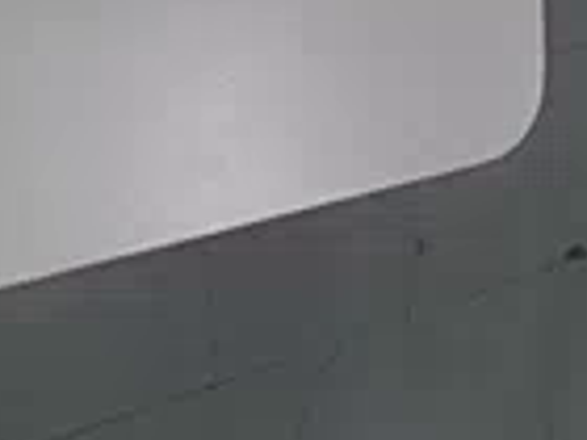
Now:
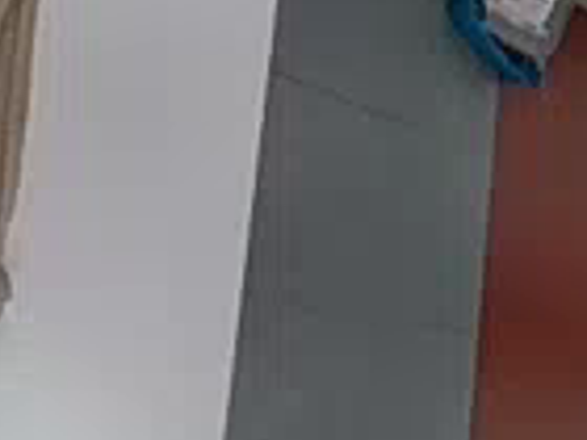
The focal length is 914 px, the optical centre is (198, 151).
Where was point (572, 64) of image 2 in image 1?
out of view
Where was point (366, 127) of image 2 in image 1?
out of view
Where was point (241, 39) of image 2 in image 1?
out of view
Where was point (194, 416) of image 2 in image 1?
out of view
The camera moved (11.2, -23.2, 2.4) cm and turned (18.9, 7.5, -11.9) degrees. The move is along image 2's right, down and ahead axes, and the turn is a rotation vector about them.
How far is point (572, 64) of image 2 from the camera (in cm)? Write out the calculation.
Same point in image 1: out of view, so can't triangulate
Depth by eye: about 235.9 cm
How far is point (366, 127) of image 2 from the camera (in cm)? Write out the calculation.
Same point in image 1: out of view, so can't triangulate
Depth by eye: about 178.9 cm
